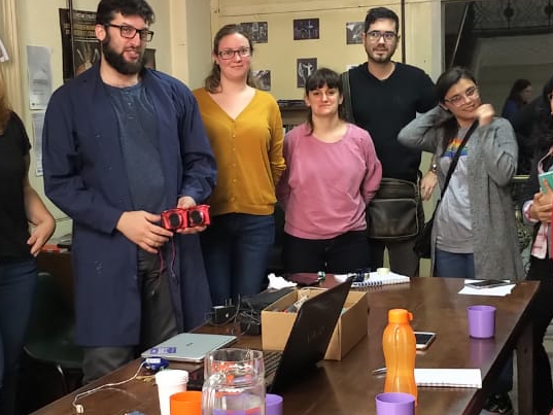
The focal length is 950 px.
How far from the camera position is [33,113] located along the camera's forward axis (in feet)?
14.9

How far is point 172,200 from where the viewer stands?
10.3 ft

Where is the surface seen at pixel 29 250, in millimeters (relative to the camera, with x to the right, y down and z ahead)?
(-820, 143, 3114)

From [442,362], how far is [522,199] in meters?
2.19

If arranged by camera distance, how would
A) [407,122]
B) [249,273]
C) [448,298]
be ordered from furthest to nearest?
[407,122] > [249,273] > [448,298]

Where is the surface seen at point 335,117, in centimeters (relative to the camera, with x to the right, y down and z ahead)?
(24, -37, 395)

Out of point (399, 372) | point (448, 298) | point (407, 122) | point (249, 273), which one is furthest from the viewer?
point (407, 122)

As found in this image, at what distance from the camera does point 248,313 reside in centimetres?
259

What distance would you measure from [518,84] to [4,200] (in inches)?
147

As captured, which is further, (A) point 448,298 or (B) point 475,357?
(A) point 448,298

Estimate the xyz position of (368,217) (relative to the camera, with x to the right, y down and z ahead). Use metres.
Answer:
(0.38, 0.04, 4.00)

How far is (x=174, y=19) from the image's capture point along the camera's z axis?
5.91 metres

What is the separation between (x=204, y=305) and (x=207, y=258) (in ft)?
1.93

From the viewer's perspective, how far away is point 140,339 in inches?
121

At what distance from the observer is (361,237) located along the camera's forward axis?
390 centimetres

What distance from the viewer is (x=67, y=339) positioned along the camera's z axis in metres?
3.77

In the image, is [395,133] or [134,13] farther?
[395,133]

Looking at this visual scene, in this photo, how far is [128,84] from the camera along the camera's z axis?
3.08 metres

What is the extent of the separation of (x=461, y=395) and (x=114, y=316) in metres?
1.31

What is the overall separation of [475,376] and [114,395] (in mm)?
778

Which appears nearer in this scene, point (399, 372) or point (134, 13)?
point (399, 372)

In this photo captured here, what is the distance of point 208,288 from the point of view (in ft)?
11.0

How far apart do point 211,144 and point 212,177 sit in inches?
15.3
